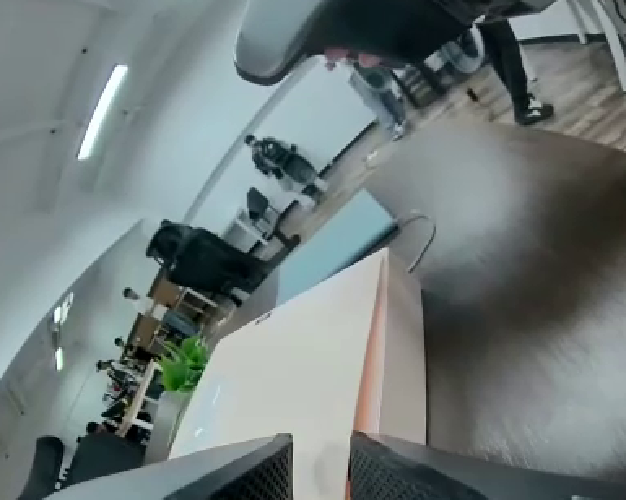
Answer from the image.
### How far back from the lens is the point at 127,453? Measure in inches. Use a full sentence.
In this image, the depth of the point at 127,453 is roughly 26.7 in.

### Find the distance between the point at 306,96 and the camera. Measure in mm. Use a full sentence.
The point at 306,96 lies at roughly 3681 mm from the camera.

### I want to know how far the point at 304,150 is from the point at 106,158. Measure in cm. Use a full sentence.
The distance separating the point at 304,150 and the point at 106,158 is roughly 328.2 cm.

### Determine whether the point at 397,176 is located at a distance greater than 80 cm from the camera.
nope

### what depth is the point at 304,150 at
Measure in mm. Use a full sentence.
Measured from the camera, the point at 304,150 is 4108 mm away.

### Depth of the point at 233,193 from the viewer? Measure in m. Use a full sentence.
In this image, the depth of the point at 233,193 is roughly 4.293 m.

